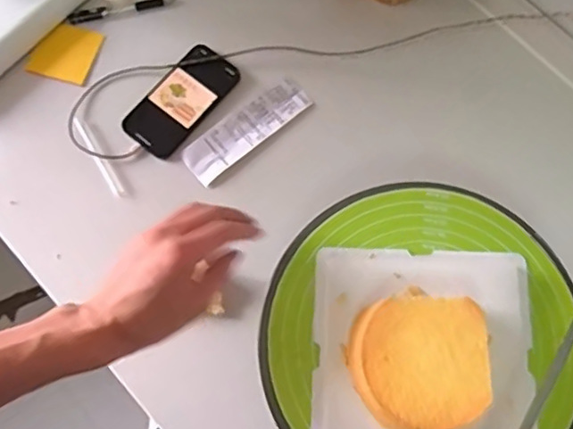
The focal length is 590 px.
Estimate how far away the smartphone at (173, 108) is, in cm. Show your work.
Edge pixels: (225, 59), (141, 147)
Real size across the view ~ 14.9 cm
Apparent size = sqrt((225 - 141)**2 + (147 - 59)**2) = 122 px
Distance = focal length * real size / apparent size = 590 * 14.9 / 122 = 72.1 cm
